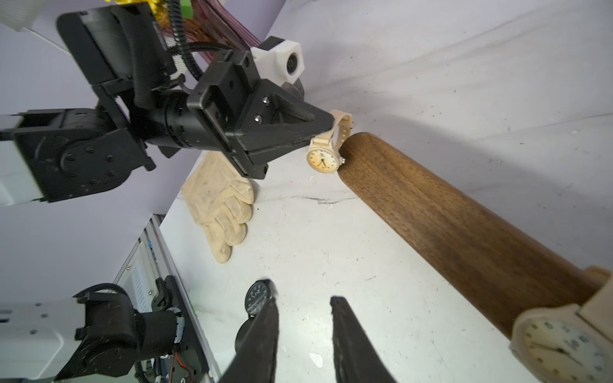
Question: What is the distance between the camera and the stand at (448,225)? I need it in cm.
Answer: 14.1 cm.

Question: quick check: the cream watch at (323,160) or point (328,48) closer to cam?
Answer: The cream watch at (323,160).

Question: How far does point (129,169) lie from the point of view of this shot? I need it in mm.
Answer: 201 mm.

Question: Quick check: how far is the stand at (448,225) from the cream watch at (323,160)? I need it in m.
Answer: 0.102 m.

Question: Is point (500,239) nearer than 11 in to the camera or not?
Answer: Yes.

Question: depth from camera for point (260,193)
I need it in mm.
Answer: 374 mm.

